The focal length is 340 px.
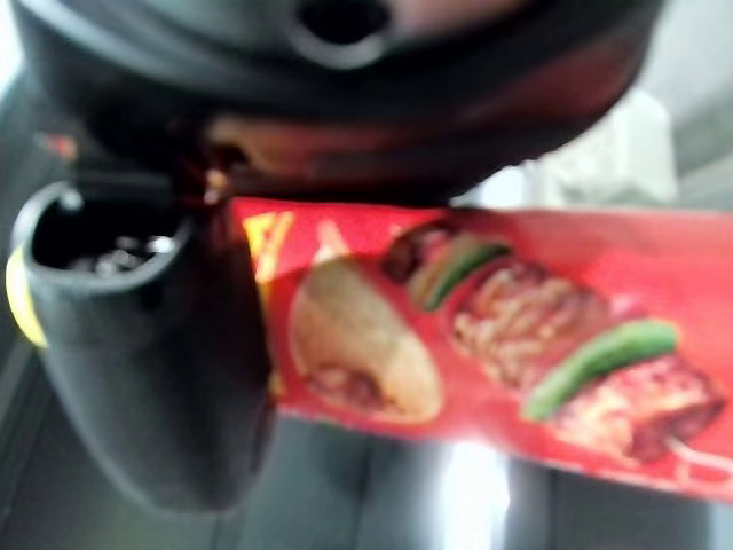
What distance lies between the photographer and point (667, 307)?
6.4 cm

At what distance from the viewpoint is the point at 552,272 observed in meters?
0.072

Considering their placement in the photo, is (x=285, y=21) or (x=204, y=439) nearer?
(x=285, y=21)

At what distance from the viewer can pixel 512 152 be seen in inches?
2.46

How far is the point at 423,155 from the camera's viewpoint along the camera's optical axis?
6.1 centimetres

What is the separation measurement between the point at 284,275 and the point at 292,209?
0.052 ft

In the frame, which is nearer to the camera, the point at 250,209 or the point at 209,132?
the point at 209,132

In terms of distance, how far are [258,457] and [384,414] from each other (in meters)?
0.032

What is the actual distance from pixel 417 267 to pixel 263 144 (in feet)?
0.132

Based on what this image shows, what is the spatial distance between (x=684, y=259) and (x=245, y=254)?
0.281ft

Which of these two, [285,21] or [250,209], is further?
[250,209]

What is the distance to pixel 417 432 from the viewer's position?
8.0cm

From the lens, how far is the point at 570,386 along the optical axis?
69 mm

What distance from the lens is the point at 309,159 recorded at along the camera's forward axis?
0.201 ft

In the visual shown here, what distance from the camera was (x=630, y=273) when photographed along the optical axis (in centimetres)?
6.7

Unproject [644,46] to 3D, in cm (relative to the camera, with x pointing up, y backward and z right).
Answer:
(3.7, -5.2, 4.3)

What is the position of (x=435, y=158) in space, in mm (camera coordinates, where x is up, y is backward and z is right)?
(23, -63, 13)

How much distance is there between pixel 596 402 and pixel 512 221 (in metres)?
0.040

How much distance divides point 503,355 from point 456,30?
59 mm

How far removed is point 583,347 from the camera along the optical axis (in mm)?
69

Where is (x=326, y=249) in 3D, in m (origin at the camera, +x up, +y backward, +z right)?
(0.009, -0.080, -0.009)
